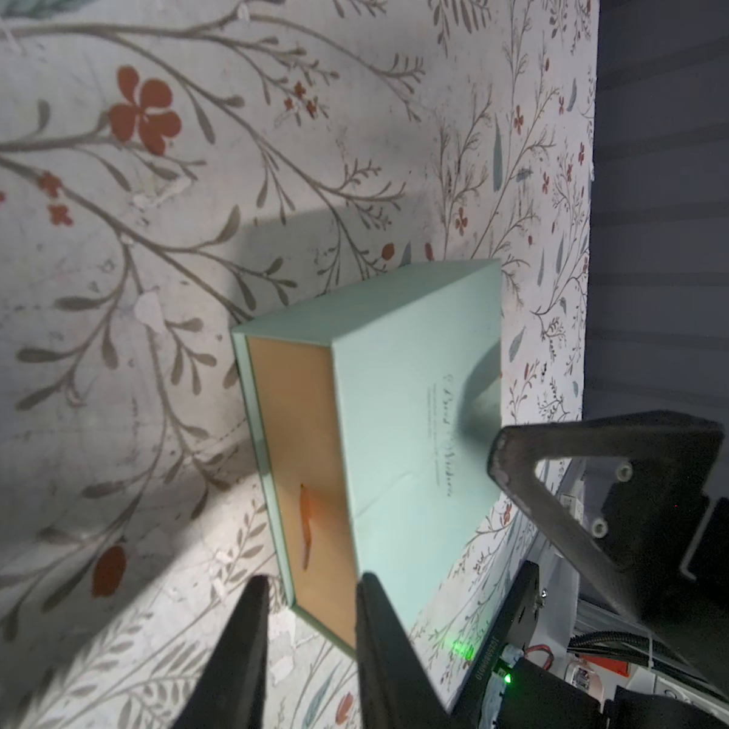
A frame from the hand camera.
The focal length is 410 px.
The sideways correction needed to align the end effector with the box at 369,368 is 1.3 cm to the right.
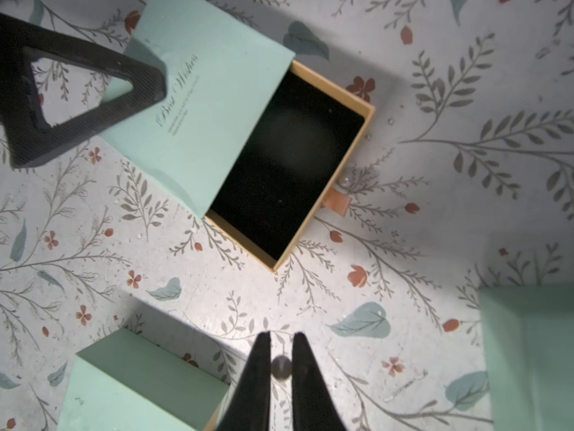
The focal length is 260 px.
The sideways correction needed to align the end effector with the mint-green cardboard drawer-style jewelry box at 133,391 is 8.5 cm to the left.
